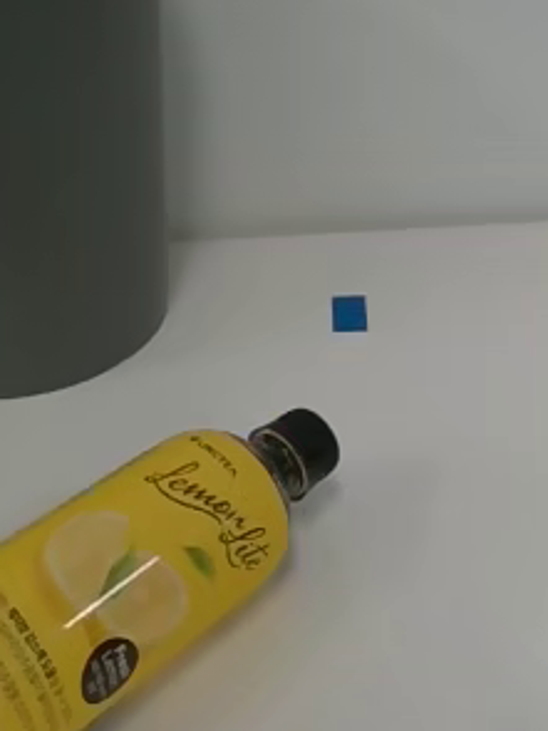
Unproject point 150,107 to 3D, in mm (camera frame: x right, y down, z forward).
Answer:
(-61, -126, 471)

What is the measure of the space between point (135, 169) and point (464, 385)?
0.193 metres

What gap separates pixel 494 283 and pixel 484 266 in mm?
22

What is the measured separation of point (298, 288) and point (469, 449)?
0.170 meters

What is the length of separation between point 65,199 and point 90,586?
0.201 metres

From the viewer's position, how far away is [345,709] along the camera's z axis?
331mm

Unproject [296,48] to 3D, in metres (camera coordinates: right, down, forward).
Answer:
(0.013, -0.190, 0.573)

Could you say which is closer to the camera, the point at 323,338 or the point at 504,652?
the point at 504,652

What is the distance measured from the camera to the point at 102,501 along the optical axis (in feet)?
1.079

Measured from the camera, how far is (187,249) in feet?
2.036

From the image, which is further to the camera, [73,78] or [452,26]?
[452,26]

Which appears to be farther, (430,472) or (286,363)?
(286,363)

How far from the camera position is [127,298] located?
0.501m

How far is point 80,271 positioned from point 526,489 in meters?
0.228

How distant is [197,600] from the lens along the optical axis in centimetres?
32.6

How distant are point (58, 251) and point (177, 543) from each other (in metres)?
0.184

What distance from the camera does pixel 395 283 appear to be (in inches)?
22.45

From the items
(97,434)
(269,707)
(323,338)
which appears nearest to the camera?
(269,707)

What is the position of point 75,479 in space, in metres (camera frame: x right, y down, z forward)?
(-0.088, 0.050, 0.438)

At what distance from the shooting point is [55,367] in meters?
0.488

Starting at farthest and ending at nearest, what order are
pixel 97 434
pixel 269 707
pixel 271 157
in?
1. pixel 271 157
2. pixel 97 434
3. pixel 269 707

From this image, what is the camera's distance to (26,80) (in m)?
0.397

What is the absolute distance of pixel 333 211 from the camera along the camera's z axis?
63.6 cm
